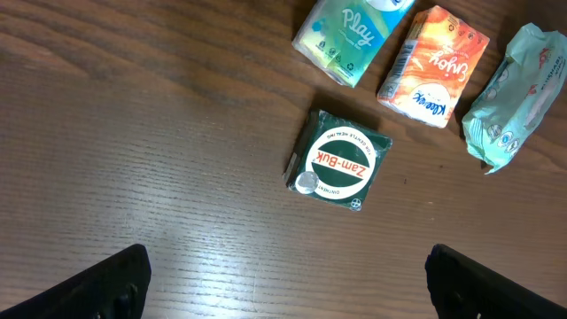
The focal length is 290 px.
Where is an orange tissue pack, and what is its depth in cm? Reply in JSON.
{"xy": [434, 66], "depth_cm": 20.4}
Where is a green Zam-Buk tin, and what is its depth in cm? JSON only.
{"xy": [339, 162], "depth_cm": 20.8}
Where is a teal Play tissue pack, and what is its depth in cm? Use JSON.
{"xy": [350, 31], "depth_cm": 18.2}
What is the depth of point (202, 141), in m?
0.209
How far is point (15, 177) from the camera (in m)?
0.187
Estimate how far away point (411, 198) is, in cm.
26.4
